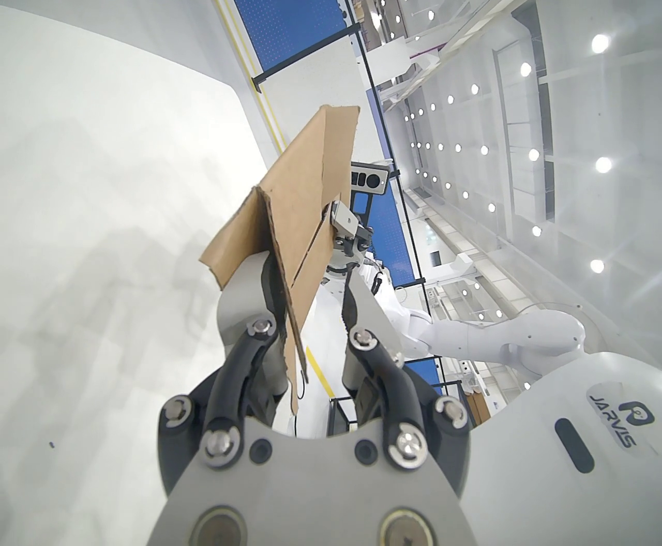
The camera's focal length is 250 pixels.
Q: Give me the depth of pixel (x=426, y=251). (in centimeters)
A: That's 599.4 cm.
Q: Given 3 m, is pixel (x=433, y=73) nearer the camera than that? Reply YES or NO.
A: NO.
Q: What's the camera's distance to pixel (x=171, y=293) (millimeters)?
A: 267 mm.
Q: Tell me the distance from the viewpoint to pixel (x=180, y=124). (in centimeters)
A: Estimated at 34.6 cm.
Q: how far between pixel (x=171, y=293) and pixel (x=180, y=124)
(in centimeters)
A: Around 25.4 cm.
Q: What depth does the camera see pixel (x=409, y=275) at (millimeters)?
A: Its depth is about 3323 mm.
